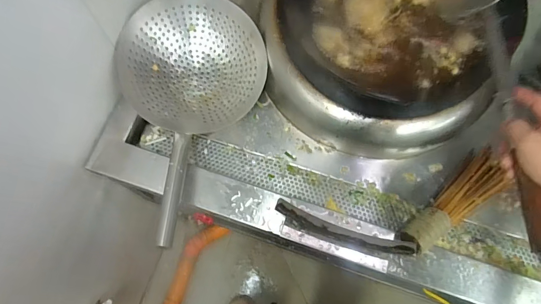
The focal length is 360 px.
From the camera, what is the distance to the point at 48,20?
59.6 centimetres

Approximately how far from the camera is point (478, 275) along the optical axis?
0.655 meters

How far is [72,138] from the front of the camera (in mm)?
687

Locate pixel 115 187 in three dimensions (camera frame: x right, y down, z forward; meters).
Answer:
(-0.385, 0.088, 0.886)

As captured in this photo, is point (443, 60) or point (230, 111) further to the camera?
point (230, 111)

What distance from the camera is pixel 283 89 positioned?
764 mm

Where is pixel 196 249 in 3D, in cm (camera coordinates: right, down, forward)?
(-29.2, 38.3, 140.5)

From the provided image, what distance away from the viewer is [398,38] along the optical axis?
0.701 m

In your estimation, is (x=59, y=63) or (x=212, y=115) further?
(x=212, y=115)

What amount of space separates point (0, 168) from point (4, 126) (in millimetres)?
68

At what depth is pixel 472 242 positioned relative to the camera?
0.705 meters

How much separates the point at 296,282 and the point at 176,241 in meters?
0.516

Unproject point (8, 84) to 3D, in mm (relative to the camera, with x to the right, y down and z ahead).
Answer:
(-421, -108, 571)

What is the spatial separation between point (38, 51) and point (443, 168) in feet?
2.703

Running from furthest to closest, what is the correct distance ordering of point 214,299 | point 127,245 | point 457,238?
point 214,299
point 127,245
point 457,238

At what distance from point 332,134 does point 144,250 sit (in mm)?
804

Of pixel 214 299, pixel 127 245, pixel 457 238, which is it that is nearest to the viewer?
pixel 457 238

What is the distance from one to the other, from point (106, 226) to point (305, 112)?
1.891 feet

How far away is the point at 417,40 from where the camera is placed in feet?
2.280

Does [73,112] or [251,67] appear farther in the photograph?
[251,67]

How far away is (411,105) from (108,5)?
1.976ft

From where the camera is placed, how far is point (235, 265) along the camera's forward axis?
1453 millimetres

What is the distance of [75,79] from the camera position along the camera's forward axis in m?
0.672
